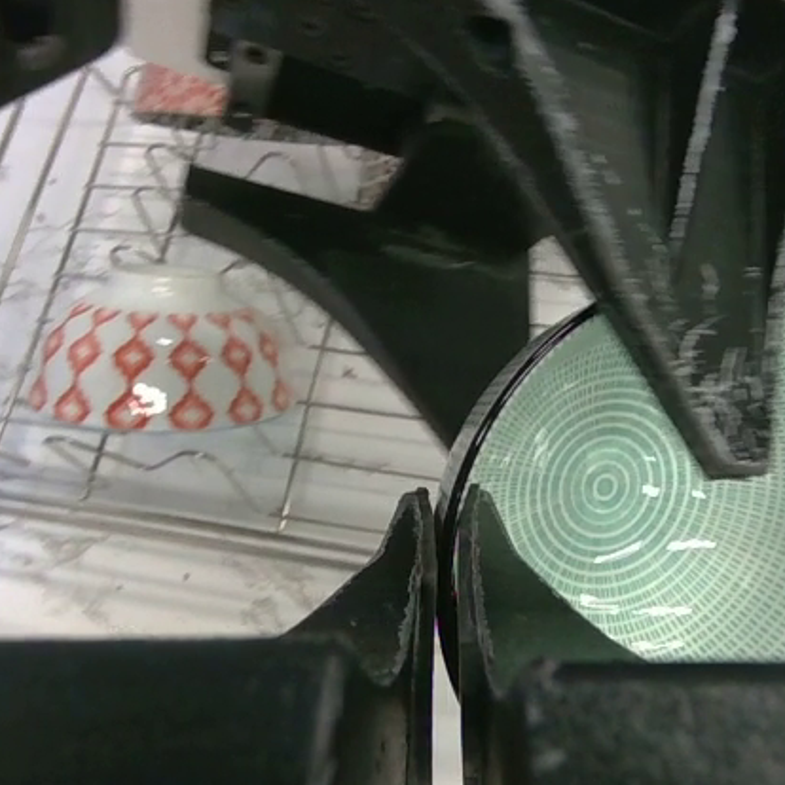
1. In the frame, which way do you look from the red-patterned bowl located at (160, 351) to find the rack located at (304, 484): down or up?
down
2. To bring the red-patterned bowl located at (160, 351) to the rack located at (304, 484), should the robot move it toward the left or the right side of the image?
right
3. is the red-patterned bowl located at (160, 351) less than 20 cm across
yes
